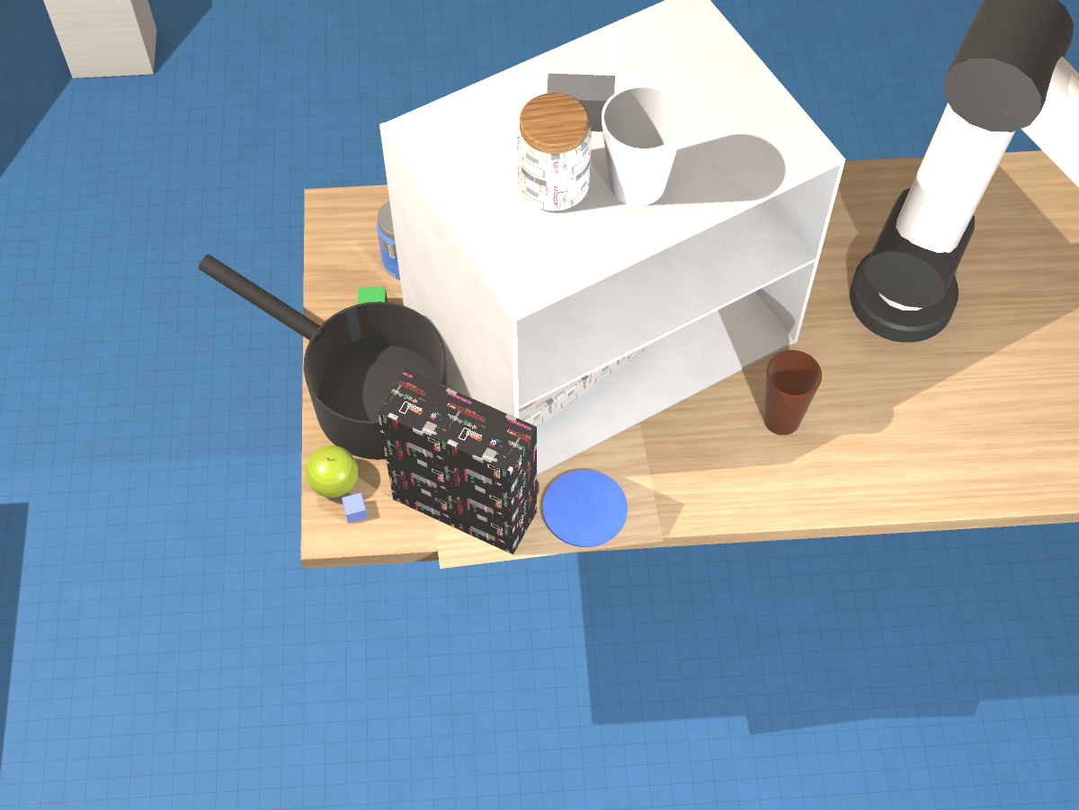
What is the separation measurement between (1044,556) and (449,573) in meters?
0.962

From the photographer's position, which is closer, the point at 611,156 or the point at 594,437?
the point at 611,156

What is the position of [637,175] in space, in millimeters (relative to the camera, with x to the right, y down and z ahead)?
(100, -233, 1606)

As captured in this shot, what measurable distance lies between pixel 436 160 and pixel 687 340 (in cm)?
46.7

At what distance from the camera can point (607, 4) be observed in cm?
315.4

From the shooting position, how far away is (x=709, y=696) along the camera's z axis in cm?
243.7

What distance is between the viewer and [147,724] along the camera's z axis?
2414 millimetres

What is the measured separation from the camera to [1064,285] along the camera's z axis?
2052 millimetres

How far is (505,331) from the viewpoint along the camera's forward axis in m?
1.630

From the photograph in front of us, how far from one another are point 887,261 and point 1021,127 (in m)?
0.306

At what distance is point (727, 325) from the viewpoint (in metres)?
2.014

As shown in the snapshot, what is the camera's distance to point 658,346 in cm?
199.8

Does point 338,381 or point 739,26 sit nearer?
point 338,381

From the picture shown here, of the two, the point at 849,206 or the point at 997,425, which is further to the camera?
the point at 849,206

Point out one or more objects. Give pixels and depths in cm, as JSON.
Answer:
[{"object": "coaster", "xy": [584, 508], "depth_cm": 188.7}]

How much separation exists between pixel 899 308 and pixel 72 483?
140.2 centimetres

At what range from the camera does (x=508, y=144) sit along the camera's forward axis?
1.702 metres

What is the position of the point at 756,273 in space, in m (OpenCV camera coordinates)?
(0.252, -0.153, 1.837)
